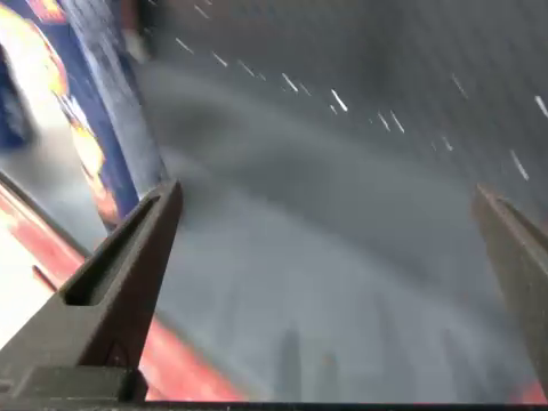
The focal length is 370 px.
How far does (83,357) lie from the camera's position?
0.07m

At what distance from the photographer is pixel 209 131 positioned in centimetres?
50.1

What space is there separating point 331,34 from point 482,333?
1.073 feet

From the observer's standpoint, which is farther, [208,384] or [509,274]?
[208,384]

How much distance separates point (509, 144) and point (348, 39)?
196mm

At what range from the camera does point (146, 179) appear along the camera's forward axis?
1.001 feet

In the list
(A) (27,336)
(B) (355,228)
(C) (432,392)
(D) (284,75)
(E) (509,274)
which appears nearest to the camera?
(A) (27,336)

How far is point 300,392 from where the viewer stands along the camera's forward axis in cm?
24.5

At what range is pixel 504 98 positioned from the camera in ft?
1.06

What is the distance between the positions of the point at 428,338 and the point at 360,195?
16.3 centimetres

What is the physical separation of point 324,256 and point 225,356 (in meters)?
0.12

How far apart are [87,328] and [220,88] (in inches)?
20.57

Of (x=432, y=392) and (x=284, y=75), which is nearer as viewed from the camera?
(x=432, y=392)

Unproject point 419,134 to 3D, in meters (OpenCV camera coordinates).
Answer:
(0.156, -0.077, 0.391)

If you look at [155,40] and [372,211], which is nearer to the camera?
[372,211]

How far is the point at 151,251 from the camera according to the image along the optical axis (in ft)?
0.33

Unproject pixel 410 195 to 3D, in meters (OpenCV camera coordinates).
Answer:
(0.142, -0.010, 0.381)

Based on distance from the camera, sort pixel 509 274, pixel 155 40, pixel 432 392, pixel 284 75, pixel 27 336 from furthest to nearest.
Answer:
pixel 155 40
pixel 284 75
pixel 432 392
pixel 509 274
pixel 27 336

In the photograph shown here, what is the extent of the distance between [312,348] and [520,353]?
15.4 cm

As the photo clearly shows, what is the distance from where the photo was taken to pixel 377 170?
41.3 cm

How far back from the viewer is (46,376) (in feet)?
0.21

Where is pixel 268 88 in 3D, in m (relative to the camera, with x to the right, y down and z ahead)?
(-0.007, -0.155, 0.497)

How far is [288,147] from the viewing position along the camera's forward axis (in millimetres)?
460
